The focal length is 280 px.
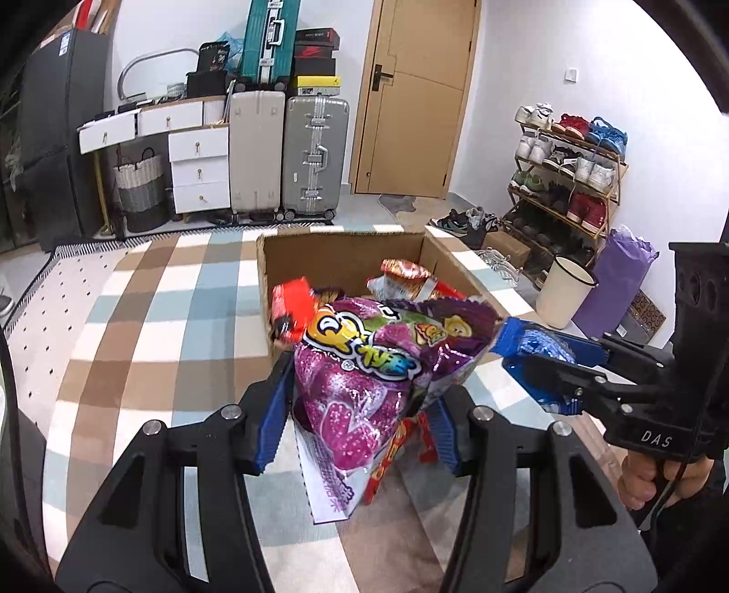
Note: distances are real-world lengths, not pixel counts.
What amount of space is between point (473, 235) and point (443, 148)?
3.447 ft

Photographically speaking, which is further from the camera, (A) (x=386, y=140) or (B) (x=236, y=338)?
(A) (x=386, y=140)

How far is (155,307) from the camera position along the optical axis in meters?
0.311

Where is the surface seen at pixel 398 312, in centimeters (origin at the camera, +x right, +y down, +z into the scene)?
(1.6, 1.0, 10.5)

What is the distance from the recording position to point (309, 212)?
1.645 metres

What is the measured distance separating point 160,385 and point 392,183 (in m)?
2.319

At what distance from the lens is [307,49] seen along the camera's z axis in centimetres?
118.6

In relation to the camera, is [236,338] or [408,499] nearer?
[408,499]

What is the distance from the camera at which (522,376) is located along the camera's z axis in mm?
142

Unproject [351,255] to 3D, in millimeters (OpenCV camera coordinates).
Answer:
(-7, -36, 322)

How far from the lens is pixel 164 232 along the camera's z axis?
54.32 inches

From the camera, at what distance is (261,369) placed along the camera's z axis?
0.273m

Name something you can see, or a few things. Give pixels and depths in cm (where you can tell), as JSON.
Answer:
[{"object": "purple snack bag", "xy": [365, 379], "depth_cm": 8.7}, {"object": "striped rug", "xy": [137, 319], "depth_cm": 28.6}, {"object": "red packet", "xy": [392, 452]}]

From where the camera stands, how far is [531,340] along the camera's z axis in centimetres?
15.2

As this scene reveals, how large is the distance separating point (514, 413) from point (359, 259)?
0.256 meters

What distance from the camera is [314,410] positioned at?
3.41 inches

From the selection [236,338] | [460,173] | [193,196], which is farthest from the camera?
[460,173]

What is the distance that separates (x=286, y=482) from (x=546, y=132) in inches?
71.40
